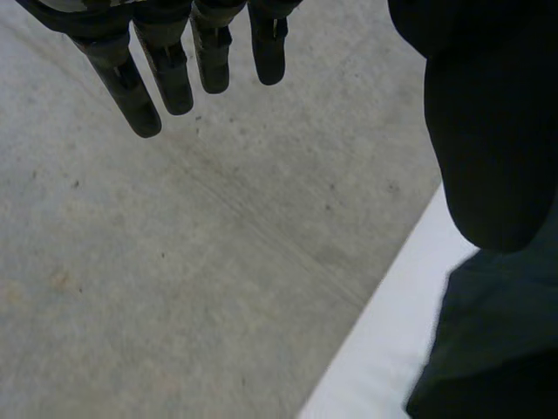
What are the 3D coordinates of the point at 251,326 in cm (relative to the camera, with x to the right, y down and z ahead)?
(-4.5, 18.1, 54.0)

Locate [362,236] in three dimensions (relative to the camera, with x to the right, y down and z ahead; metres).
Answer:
(0.148, 0.044, 0.613)

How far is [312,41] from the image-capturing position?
0.673 m

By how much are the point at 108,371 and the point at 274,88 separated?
1.751ft

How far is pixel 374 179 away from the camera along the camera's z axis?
0.642m

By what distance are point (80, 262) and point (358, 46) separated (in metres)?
0.644

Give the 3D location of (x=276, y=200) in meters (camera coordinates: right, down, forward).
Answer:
(-0.005, -0.021, 0.591)

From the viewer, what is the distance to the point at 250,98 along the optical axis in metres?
0.618

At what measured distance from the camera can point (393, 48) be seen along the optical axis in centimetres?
71.5

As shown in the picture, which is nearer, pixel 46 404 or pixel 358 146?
pixel 46 404

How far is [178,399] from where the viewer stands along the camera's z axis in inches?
19.51

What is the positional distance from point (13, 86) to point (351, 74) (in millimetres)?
583

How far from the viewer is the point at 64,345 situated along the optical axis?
0.477 metres

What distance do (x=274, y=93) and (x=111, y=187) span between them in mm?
326

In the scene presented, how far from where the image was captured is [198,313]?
526 millimetres

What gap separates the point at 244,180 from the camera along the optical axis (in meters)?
0.585

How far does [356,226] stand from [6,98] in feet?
1.969

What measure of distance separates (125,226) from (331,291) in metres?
0.349

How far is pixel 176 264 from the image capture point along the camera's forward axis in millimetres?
533
